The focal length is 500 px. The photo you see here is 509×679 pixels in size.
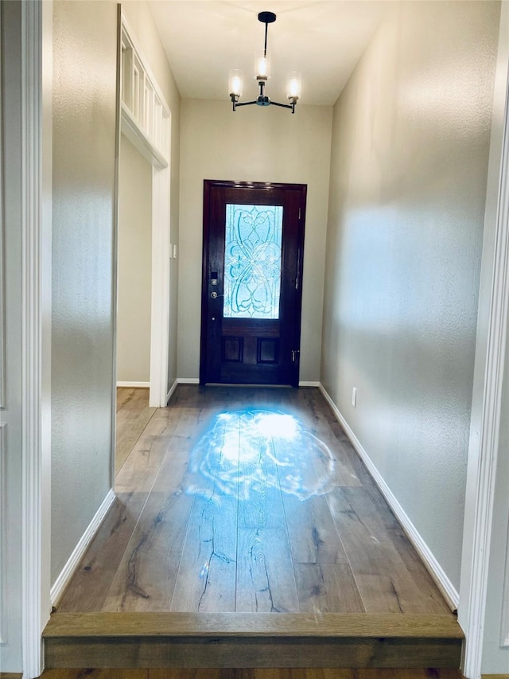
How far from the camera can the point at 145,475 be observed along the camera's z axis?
2820mm

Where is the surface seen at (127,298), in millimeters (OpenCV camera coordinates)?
(-1261, -403, 4930)

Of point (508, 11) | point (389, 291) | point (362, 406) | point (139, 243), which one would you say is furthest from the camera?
point (139, 243)

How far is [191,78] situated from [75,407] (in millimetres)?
3505

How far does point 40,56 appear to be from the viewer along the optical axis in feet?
4.71

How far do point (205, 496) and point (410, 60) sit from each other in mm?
2465

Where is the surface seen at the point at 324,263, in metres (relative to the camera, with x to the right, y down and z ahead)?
(0.71, -0.77, 5.03)

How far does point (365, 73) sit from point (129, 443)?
3.09 meters

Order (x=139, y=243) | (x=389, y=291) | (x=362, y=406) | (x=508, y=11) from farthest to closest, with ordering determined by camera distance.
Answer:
(x=139, y=243) > (x=362, y=406) > (x=389, y=291) > (x=508, y=11)

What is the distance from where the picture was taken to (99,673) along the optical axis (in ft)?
5.16

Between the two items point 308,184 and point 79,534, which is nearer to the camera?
point 79,534

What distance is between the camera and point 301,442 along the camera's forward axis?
3.43 metres

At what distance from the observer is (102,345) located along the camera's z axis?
7.43 feet

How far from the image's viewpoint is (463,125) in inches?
72.9

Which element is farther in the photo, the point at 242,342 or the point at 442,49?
the point at 242,342

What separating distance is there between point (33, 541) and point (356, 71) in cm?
388

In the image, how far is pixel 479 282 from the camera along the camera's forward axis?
1.65m

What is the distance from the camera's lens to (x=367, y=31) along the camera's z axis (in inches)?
132

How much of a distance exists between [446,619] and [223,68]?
161 inches

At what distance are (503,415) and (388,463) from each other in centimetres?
115

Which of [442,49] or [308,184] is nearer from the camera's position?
[442,49]

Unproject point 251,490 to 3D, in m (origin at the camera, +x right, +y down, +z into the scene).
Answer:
(-0.01, 0.81, 2.66)

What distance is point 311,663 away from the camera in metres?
1.62
